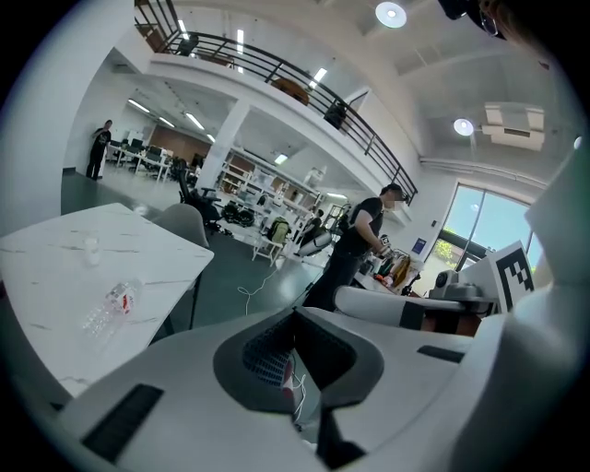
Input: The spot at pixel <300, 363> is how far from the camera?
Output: The depth of the spot at pixel <300, 363> is 3.4 ft.
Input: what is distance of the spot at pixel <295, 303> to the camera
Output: From the lens, the spot at pixel <295, 303> is about 6.2 ft away.
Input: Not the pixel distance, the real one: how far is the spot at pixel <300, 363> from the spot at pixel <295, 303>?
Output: As the crow flies, the spot at pixel <300, 363> to the spot at pixel <295, 303> is 2.9 ft.
